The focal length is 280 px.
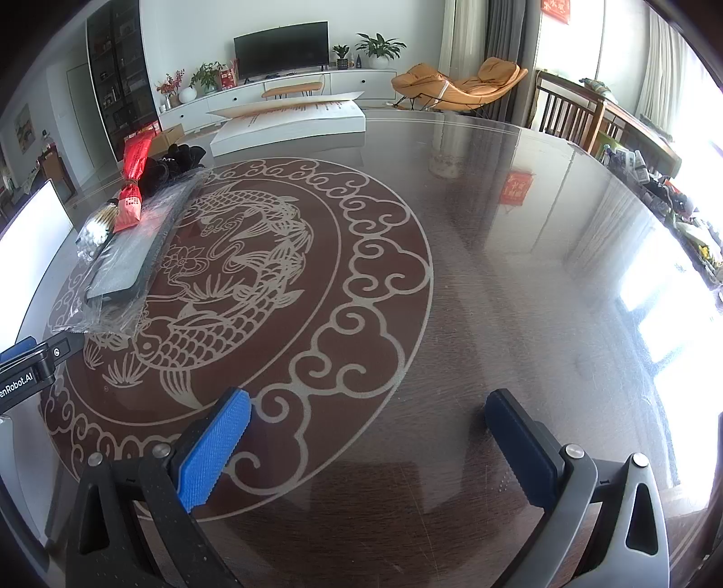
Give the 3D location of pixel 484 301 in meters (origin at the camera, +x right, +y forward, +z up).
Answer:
(0.068, 0.149, 0.005)

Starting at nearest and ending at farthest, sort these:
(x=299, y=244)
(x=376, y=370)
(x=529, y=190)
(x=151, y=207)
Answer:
(x=376, y=370), (x=299, y=244), (x=151, y=207), (x=529, y=190)

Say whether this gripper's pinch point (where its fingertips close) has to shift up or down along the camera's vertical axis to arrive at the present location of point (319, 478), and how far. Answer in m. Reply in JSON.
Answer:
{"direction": "down", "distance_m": 0.031}

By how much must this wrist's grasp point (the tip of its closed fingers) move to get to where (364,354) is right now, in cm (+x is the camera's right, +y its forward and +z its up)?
(-0.2, 0.1, 1.6)

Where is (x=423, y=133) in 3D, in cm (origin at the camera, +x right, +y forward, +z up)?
(7.7, 31.6, 23.8)

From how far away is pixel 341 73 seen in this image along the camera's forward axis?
185.5cm

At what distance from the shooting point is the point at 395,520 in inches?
3.39

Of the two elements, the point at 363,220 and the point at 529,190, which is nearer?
the point at 363,220

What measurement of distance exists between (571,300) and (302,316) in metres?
0.173

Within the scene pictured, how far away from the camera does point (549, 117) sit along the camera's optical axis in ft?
4.671

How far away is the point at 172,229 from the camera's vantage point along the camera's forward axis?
196 mm

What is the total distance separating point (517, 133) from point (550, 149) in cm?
6.6

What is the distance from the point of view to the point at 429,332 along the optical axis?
5.40 inches

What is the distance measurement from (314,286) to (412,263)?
0.060 metres

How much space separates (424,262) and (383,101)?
2.788 meters

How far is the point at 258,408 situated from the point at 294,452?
0.026 meters

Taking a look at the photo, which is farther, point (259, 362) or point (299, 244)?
point (299, 244)

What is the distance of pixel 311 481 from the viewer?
0.096 meters

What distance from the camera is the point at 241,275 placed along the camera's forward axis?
6.32 inches

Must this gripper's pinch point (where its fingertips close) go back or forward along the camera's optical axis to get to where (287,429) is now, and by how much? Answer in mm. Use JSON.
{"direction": "back", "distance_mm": 21}

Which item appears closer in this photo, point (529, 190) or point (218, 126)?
point (529, 190)

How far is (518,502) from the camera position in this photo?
0.281 feet

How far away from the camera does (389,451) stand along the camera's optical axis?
10.4cm

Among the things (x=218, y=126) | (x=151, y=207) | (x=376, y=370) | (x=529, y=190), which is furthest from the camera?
(x=218, y=126)

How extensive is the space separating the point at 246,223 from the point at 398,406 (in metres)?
0.169

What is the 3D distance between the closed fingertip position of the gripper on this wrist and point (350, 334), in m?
0.027

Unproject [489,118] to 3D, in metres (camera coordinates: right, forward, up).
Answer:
(1.092, 1.856, 1.699)
